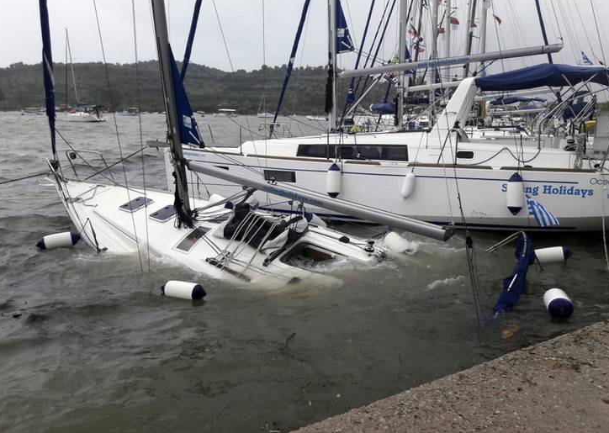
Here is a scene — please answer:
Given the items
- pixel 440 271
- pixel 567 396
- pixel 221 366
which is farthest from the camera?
pixel 440 271

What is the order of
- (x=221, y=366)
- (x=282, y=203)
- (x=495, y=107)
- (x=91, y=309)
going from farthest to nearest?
(x=495, y=107), (x=282, y=203), (x=91, y=309), (x=221, y=366)

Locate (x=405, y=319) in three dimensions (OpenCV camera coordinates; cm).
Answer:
(120, 124, 546)

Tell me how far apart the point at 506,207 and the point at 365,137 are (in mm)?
3320

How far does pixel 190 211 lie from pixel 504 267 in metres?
5.02

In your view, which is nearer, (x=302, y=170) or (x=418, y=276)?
(x=418, y=276)

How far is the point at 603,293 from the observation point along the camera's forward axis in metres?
6.15

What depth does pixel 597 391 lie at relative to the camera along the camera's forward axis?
2.86m

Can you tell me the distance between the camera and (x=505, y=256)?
768 cm

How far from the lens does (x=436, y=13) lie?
1393 cm

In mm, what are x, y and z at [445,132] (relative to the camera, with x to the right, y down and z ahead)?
(2905, -1734, 9417)

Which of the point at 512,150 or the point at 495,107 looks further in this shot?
the point at 495,107

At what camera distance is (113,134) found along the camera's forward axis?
3727cm

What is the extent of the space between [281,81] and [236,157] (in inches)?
120

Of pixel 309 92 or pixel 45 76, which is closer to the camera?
pixel 45 76

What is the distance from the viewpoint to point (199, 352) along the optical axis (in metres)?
4.78

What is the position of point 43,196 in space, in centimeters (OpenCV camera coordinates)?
(-757, -59, 1324)

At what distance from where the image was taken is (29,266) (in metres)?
7.52

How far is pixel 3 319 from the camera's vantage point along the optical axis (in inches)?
224

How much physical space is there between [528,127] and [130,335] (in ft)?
52.5

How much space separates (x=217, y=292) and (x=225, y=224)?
114cm

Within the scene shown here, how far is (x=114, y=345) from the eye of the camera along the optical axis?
499 centimetres

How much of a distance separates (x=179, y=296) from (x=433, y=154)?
587 cm
